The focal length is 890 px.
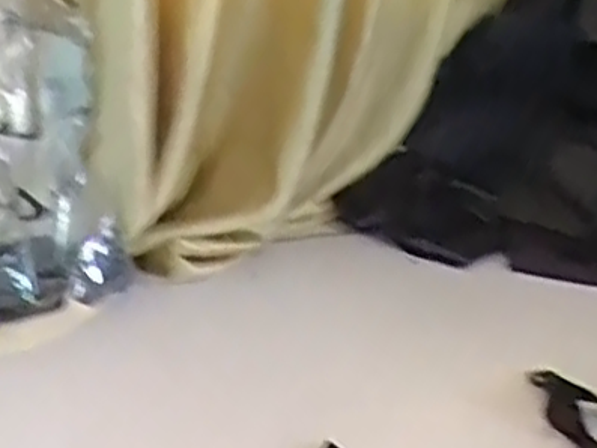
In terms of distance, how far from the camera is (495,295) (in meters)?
1.147

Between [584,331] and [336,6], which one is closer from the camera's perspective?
[336,6]

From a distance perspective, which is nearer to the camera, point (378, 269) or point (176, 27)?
point (176, 27)

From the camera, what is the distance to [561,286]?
1.157 meters

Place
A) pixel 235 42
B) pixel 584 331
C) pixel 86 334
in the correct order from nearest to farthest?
1. pixel 86 334
2. pixel 235 42
3. pixel 584 331

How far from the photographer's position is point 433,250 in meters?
1.204

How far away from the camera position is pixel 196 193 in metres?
1.092

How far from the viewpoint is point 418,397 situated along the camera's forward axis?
90.9 centimetres

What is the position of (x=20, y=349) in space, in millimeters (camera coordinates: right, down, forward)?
(-276, 124, 872)

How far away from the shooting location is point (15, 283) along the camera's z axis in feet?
2.862

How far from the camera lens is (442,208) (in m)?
1.283

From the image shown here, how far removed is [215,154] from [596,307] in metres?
0.495

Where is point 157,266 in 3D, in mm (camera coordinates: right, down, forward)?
(-164, 50, 1032)

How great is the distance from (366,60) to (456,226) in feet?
0.973

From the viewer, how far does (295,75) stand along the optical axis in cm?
100.8

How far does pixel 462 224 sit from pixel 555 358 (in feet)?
0.830

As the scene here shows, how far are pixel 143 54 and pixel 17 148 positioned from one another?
0.164 m

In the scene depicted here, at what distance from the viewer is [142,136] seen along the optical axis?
0.960 metres

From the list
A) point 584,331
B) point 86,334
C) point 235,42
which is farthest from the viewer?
point 584,331

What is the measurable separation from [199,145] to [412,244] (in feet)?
1.127

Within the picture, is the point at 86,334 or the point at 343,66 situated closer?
the point at 86,334

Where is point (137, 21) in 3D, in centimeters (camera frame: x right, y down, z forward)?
(-16.5, -20.8, 91.8)

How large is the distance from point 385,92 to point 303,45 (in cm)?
19.4
